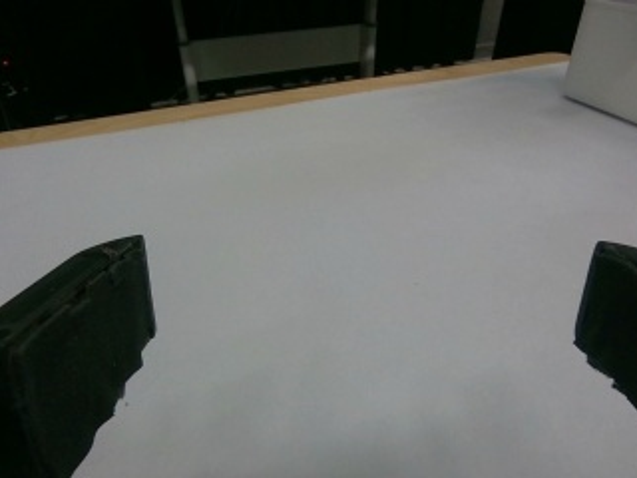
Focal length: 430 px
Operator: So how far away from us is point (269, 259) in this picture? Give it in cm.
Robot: 24.8 cm
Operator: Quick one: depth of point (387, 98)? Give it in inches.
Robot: 17.9 in
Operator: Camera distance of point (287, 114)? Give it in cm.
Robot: 42.1 cm
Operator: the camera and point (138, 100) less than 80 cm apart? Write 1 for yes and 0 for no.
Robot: 0
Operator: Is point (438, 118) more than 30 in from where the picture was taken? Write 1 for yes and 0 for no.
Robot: 0
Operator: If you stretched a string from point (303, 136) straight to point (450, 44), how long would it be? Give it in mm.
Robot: 2439 mm
